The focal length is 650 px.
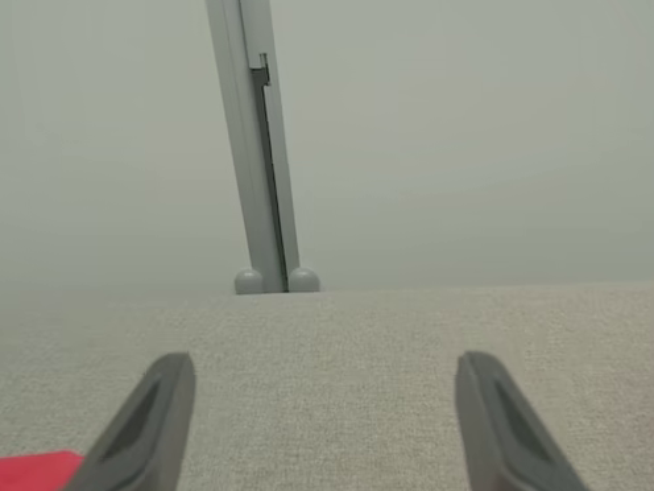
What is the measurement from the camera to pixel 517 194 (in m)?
0.782

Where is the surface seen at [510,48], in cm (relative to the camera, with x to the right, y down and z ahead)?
(19.3, -20.7, 71.7)

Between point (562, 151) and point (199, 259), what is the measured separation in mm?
464

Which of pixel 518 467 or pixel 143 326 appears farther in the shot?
pixel 143 326

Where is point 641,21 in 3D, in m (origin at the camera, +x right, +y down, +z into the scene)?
(0.321, -0.228, 0.695)

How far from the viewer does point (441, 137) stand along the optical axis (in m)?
0.763

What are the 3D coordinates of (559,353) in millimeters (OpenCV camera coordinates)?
(141, 66, 397)

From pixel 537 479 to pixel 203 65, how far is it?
2.424ft

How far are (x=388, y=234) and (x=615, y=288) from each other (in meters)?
0.366

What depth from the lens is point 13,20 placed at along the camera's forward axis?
2.473ft

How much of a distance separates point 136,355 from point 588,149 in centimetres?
56.1

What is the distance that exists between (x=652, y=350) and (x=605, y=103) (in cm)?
41.3

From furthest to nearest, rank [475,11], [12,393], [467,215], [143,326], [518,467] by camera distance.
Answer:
[467,215], [475,11], [143,326], [12,393], [518,467]

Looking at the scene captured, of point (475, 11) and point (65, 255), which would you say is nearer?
point (475, 11)

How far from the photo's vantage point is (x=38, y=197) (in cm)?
84.1

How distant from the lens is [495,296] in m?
0.486

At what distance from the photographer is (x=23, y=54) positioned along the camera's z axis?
0.769 m

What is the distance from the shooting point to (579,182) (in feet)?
2.519

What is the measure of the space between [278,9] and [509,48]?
0.249 meters

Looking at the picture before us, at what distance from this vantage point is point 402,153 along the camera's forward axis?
775 millimetres

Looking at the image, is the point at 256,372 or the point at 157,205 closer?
the point at 256,372

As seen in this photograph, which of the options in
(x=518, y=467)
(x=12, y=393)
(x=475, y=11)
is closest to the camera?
(x=518, y=467)

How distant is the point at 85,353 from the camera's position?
439mm
